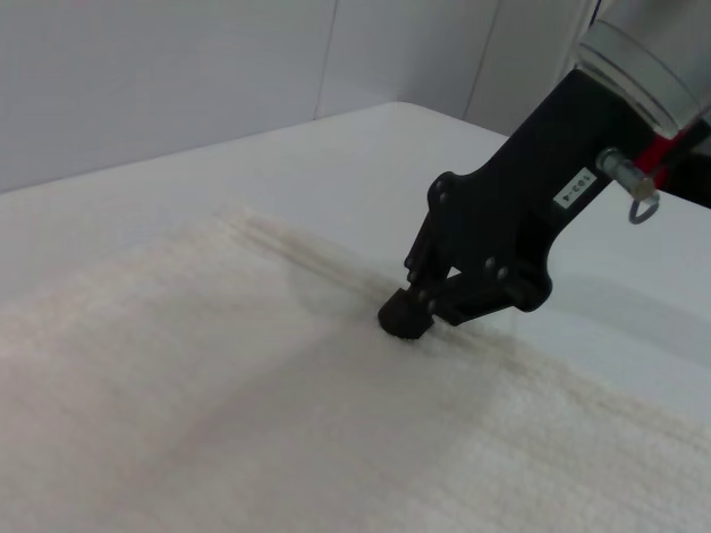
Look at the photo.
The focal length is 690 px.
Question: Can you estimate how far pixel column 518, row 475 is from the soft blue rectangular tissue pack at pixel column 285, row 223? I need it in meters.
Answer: Can't see any soft blue rectangular tissue pack

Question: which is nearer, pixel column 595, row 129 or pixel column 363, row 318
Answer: pixel column 595, row 129

